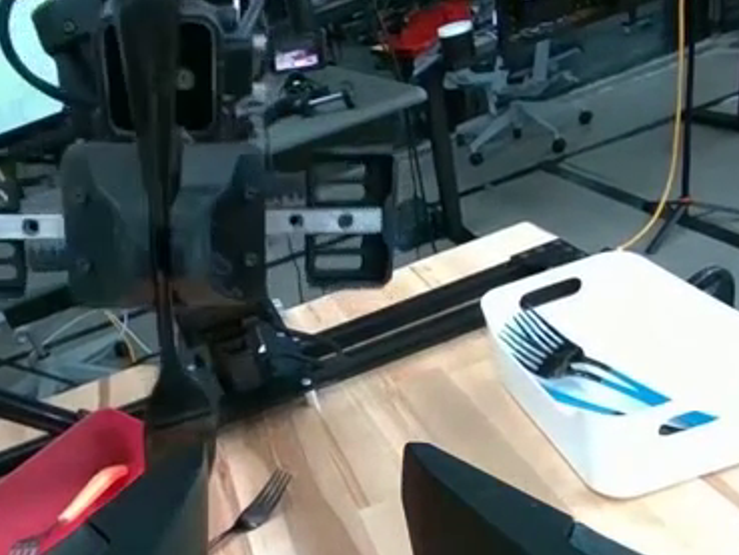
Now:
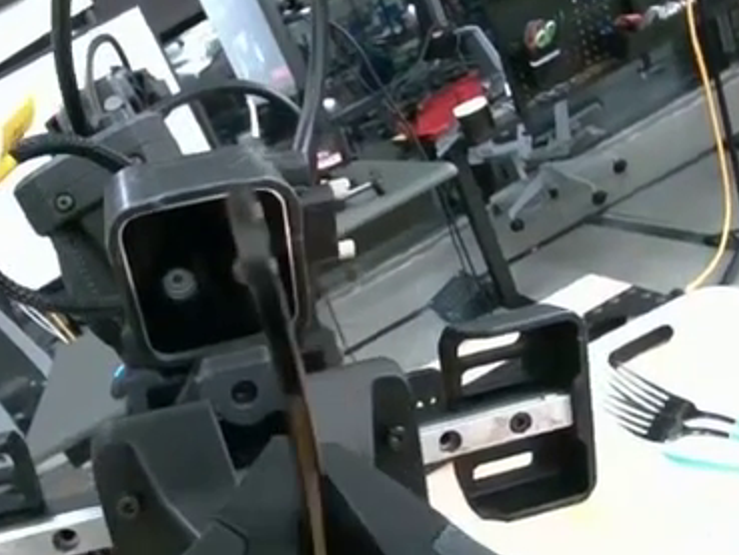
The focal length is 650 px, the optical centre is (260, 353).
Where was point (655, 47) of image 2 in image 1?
[645, 2]
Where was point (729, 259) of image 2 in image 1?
[659, 228]
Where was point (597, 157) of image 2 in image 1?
[566, 104]
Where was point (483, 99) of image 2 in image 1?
[469, 23]
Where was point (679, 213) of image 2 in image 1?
[627, 175]
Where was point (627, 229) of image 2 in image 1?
[577, 182]
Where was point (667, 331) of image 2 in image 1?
[577, 284]
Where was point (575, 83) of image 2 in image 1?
[561, 24]
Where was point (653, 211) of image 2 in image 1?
[605, 169]
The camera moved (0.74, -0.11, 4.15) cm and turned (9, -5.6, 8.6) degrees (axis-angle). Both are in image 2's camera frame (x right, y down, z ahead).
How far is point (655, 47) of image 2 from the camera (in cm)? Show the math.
Match in image 1: (645, 2)
Lens distortion: small
Without the rotation = (645, 2) rotated by (-9, 5.6, -8.6) degrees = (652, 53)
Shift in y = 53 - 47 = 6 px, too small to triangulate
Estimated depth: about 209.9 cm
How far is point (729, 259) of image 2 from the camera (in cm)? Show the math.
Match in image 1: (659, 228)
Lens distortion: small
Without the rotation = (659, 228) rotated by (-9, 5.6, -8.6) degrees = (723, 261)
Shift in x = 723 - 729 = -6 px, too small to triangulate
Estimated depth: about 226.4 cm
